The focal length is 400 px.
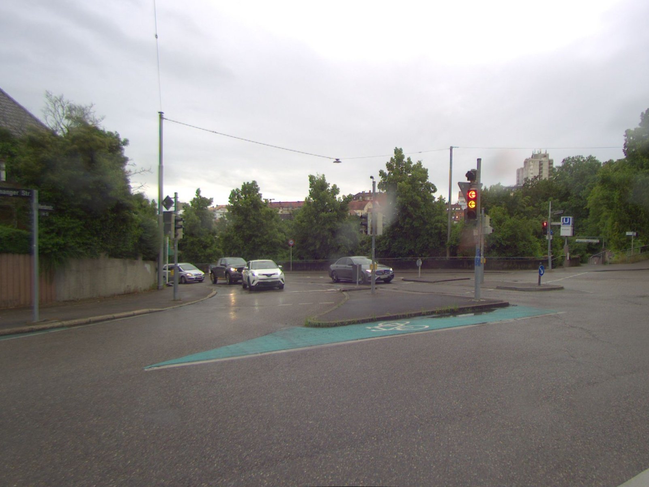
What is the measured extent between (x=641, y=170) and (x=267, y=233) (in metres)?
35.2

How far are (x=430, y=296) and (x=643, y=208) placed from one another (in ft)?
89.8

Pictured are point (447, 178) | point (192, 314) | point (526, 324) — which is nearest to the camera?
point (526, 324)

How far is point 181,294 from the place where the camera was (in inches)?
670

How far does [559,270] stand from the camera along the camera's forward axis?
22.1 metres

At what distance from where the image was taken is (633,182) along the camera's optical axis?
97.1ft

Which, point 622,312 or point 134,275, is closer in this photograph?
point 622,312

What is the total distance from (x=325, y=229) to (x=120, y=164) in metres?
24.6

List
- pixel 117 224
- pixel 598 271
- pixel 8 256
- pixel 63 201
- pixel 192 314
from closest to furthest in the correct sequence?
pixel 192 314, pixel 8 256, pixel 63 201, pixel 117 224, pixel 598 271

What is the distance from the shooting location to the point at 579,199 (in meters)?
72.4

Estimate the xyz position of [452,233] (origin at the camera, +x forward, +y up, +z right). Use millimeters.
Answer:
(30565, 710, 10061)

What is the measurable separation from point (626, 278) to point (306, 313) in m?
15.7

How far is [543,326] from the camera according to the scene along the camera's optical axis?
7594 millimetres

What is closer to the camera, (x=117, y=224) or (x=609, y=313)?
(x=609, y=313)

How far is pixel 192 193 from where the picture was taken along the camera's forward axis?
166 feet

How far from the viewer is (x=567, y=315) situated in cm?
864

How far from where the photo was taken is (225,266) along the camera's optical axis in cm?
2748

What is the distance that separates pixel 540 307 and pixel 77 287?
15.2m

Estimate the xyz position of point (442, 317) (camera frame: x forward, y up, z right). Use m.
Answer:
(8.75, -1.59, 2.64)

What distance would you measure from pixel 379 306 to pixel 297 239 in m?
33.2

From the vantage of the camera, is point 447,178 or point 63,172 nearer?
point 63,172

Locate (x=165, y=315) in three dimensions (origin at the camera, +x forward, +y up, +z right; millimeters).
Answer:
(10489, -1774, -4028)

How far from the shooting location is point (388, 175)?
1326 inches
